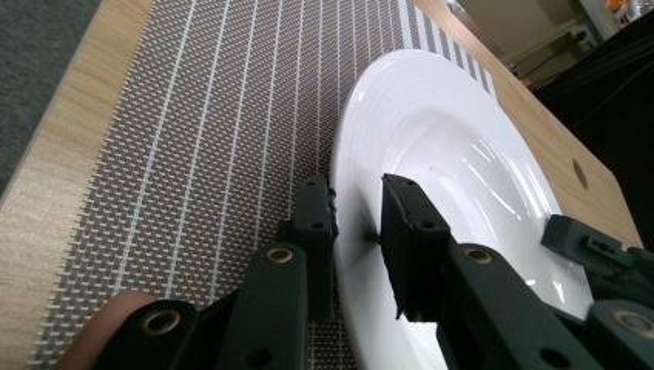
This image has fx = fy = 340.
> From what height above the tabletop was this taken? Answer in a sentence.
It's 0.103 m up.
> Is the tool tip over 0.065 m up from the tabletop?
no
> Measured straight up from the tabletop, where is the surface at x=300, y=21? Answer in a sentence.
Its height is 0.000 m.
